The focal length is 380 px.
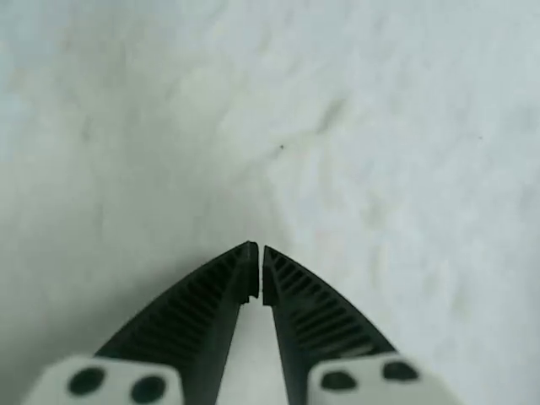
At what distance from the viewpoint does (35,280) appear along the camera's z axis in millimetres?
129

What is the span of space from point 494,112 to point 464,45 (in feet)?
0.104

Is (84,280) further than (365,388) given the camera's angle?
Yes

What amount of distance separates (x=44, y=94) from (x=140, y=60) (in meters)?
0.037

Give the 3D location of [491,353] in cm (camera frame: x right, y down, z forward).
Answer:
(7.7, 5.4, 13.7)

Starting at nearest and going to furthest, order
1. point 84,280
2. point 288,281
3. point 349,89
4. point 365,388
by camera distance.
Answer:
point 365,388, point 288,281, point 84,280, point 349,89

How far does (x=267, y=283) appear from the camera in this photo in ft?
0.379

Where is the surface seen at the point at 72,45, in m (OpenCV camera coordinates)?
(-0.079, -0.060, 0.147)

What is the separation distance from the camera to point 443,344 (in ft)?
0.447

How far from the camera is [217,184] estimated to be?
141mm

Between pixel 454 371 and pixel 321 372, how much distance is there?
8.5 centimetres

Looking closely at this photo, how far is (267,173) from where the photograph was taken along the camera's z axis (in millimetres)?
143

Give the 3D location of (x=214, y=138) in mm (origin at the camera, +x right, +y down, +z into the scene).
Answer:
(-24, -24, 144)

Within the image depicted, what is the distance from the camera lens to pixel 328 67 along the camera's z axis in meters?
0.154

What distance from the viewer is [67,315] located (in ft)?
0.418

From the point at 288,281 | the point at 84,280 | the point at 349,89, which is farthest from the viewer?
the point at 349,89

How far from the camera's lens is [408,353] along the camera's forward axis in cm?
13.4

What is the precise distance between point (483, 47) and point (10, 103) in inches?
7.46

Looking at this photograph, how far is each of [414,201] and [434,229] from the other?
0.043ft

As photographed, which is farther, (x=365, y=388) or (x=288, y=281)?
(x=288, y=281)

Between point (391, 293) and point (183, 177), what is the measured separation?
0.087 metres

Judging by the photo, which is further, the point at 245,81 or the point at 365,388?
the point at 245,81

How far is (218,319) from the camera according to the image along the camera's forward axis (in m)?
0.095
